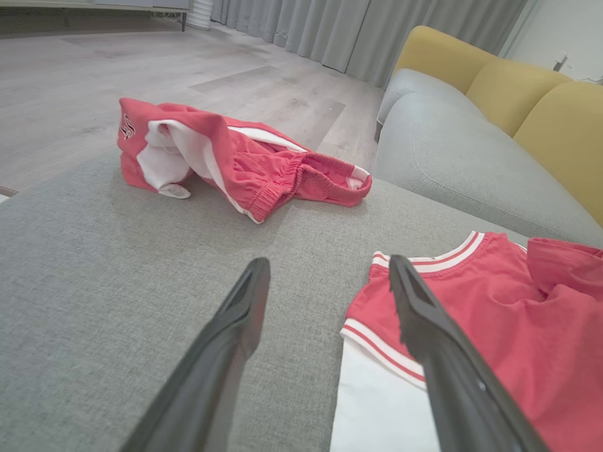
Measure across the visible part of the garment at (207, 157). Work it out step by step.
Physical size ≈ 23.4 cm
Edges: (119, 131), (358, 202)
Apparent size = sqrt((358 - 119)^2 + (202 - 131)^2) = 249 px
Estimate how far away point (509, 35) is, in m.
2.953
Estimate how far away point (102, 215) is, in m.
0.235
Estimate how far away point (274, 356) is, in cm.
18.6
